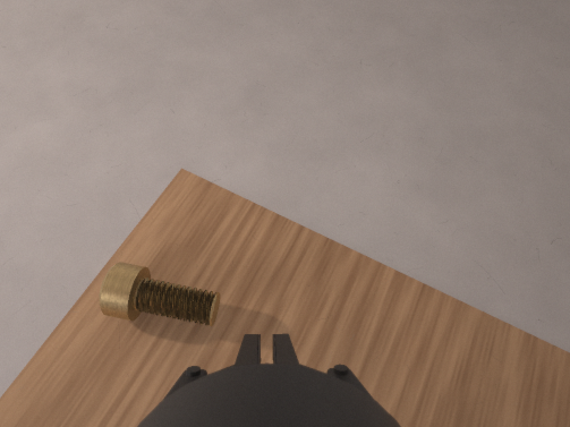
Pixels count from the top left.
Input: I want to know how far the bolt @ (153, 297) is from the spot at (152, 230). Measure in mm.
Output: 59
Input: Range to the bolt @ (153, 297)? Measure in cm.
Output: 21.1
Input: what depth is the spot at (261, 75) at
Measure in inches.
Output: 13.2
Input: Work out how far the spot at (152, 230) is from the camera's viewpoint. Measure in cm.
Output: 25.5
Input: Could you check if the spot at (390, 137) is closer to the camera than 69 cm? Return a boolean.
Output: true
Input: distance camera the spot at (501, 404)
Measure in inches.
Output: 8.7
